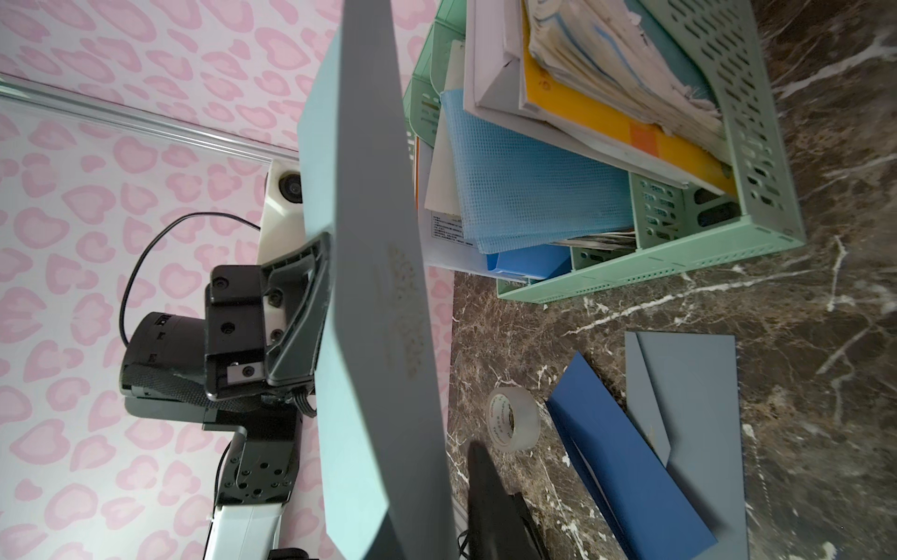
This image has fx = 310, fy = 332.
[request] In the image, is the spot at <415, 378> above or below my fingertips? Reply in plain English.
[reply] In the image, the spot at <415, 378> is above the fingertips.
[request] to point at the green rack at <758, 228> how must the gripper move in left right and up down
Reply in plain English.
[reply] Centering the claw on the green rack at <758, 228> means moving it 23.2 centimetres to the right and 1.6 centimetres up.
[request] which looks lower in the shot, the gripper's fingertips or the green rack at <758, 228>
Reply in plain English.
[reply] In the shot, the gripper's fingertips appear lower than the green rack at <758, 228>.
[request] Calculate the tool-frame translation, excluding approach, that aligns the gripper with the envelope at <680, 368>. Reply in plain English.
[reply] To center the envelope at <680, 368> on the tool axis, the gripper moves 25.0 centimetres to the right and 14.0 centimetres down.
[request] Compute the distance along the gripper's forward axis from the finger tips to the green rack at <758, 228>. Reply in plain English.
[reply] The along-axis distance from the fingertips to the green rack at <758, 228> works out to 16.5 centimetres.
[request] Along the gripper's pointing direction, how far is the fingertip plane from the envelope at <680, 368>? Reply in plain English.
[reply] The envelope at <680, 368> lies ahead of the gripper tips, along the gripper axis, by 20.1 centimetres.
